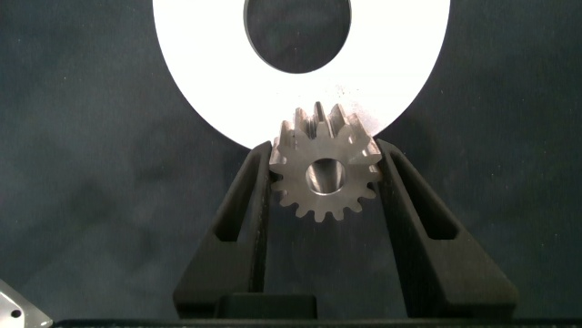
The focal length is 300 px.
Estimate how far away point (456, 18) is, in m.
0.138
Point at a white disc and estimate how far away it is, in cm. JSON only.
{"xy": [201, 82], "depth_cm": 15.0}
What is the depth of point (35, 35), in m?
0.157
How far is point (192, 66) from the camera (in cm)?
14.8
